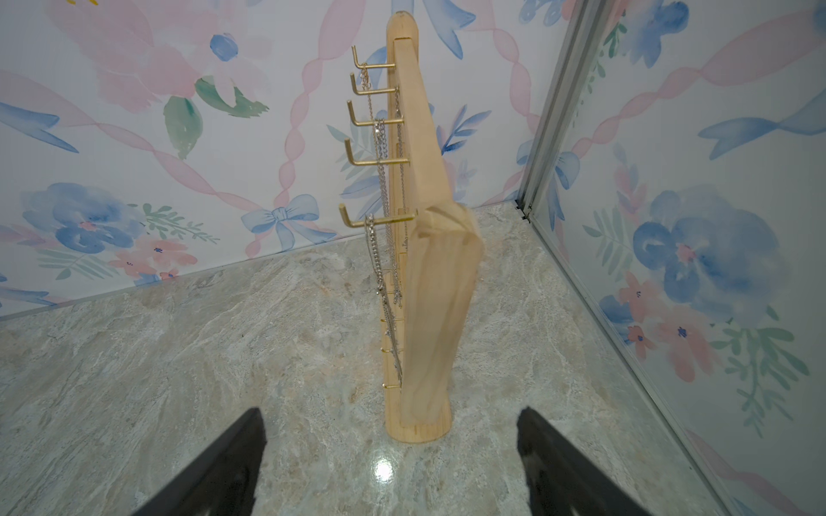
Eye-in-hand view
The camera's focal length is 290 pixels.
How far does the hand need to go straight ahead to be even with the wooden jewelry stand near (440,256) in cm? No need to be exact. ~3 centimetres
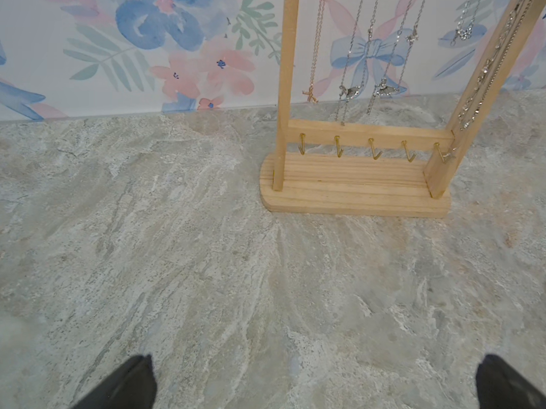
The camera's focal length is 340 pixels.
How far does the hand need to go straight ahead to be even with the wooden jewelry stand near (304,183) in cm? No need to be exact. ~32 centimetres
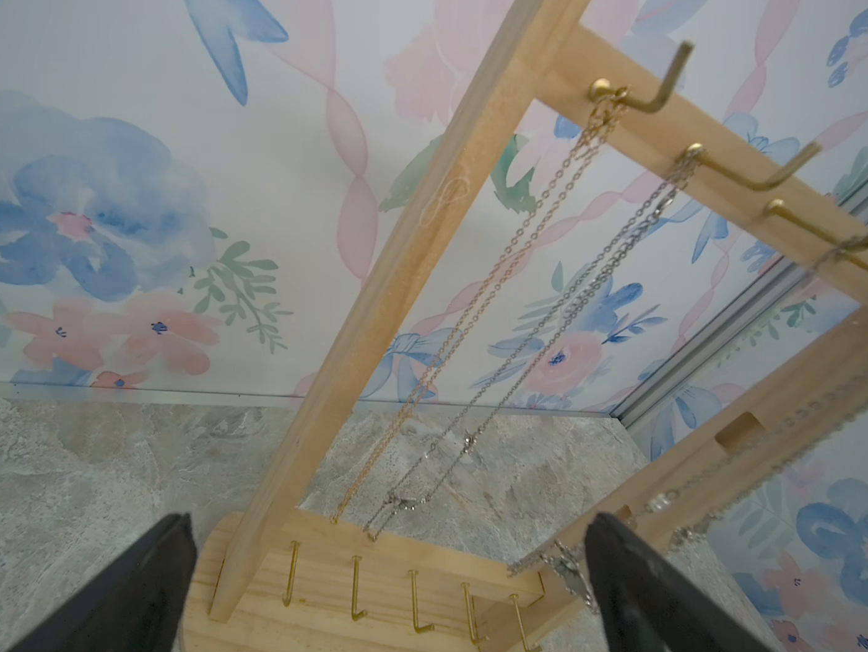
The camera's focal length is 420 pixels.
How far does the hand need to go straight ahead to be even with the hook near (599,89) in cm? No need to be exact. ~7 centimetres
